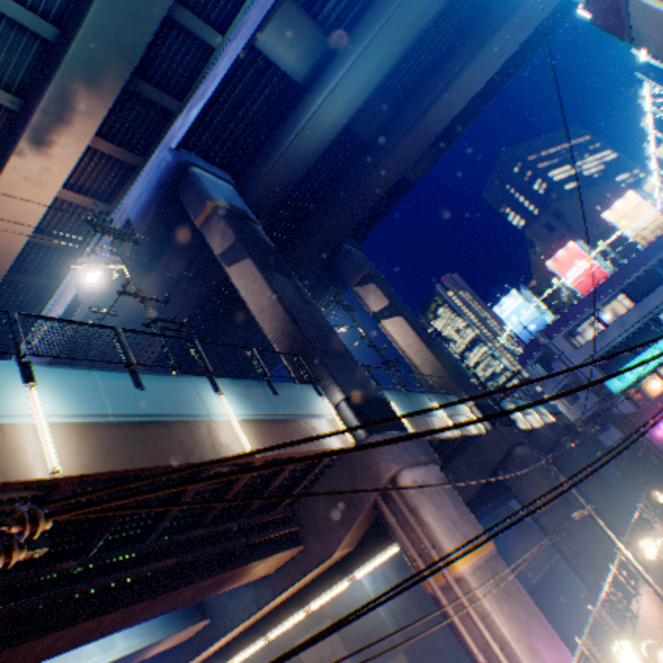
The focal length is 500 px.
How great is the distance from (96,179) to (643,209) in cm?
4252

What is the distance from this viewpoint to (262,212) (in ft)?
91.1

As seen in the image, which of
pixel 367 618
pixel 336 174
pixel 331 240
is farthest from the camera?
pixel 331 240

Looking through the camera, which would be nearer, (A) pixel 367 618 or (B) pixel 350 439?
(B) pixel 350 439

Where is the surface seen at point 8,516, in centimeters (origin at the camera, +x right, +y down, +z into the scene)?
(-596, 340, 868)

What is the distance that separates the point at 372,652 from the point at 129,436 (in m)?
22.1

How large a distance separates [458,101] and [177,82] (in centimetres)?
1703

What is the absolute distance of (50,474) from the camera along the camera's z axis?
804 centimetres

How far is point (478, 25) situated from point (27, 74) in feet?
75.3

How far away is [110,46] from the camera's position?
16.1 meters

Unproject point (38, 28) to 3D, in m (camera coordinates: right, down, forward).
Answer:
(-9.71, -9.98, 15.54)

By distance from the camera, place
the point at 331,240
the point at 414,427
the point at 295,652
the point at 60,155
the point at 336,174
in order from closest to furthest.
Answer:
the point at 295,652, the point at 60,155, the point at 414,427, the point at 336,174, the point at 331,240

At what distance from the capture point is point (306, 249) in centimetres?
3263

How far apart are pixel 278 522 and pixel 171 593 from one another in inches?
191

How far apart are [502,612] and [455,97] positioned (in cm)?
2612

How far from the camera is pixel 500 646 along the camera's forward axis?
1386cm

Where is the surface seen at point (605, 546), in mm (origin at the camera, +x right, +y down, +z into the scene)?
(13433, 10690, 26609)

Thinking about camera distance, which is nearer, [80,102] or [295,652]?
[295,652]

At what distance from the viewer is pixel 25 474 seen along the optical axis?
7.77m

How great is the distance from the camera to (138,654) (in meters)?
16.7

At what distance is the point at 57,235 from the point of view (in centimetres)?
2218

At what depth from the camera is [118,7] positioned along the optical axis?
605 inches
